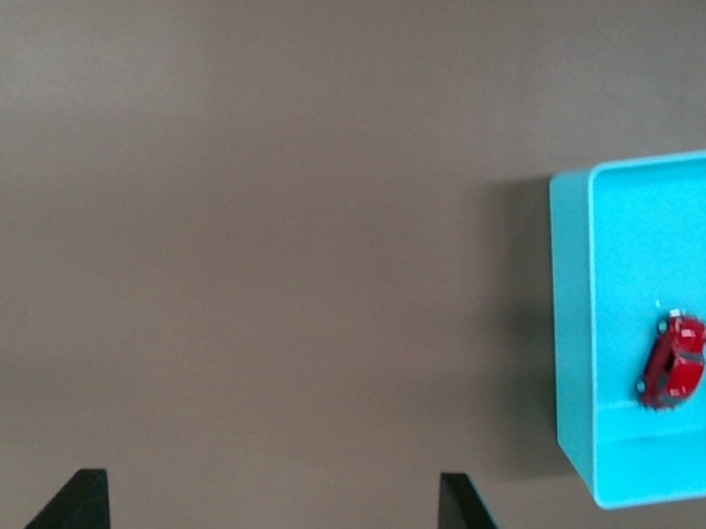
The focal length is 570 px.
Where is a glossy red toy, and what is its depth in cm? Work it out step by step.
Pixel: (673, 372)
Opposite edges: (660, 408), (691, 317)
Apparent size = √((691 - 660)² + (408 - 317)²) = 96 px
Physical size ≈ 10.1 cm
Depth = focal length × physical size / apparent size = 570 × 10.1 / 96 = 60.0 cm
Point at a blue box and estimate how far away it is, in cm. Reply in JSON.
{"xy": [657, 235], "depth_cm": 58.2}
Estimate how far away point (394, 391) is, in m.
0.609
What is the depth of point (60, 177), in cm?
55.6
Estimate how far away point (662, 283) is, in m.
0.593
